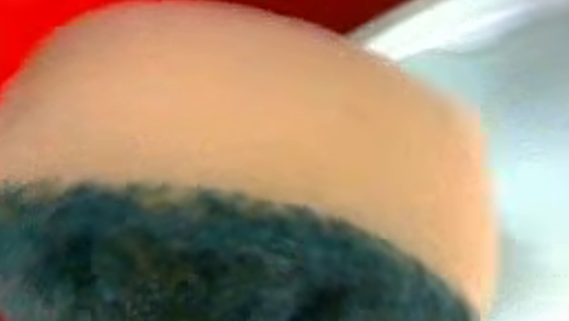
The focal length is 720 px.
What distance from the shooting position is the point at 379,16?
0.107m

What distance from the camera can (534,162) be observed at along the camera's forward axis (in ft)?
0.380

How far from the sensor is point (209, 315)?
7.2cm

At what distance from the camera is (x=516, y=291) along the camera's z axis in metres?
0.126

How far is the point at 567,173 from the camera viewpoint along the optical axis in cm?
11.7

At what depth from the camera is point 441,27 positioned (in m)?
0.106

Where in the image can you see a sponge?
[231,182]
